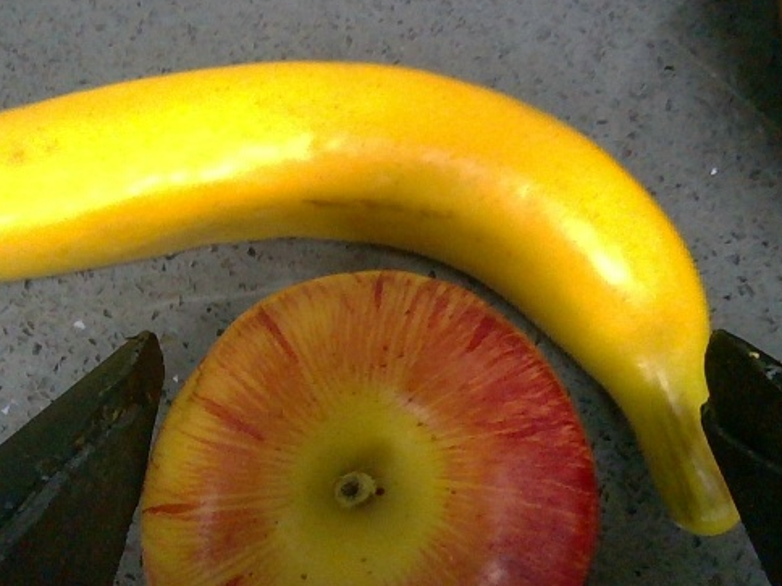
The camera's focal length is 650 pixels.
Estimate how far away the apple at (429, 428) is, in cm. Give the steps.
Actual span ≈ 5.7 cm
Endpoints: (162, 428), (582, 428)
Span in the image = 582 - 162 = 420 px
Distance from the camera = focal length × actual span / span in the image = 650 × 5.7 / 420 = 8.8 cm
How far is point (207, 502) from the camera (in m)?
0.080
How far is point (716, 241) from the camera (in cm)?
16.4
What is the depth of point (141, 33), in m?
0.195
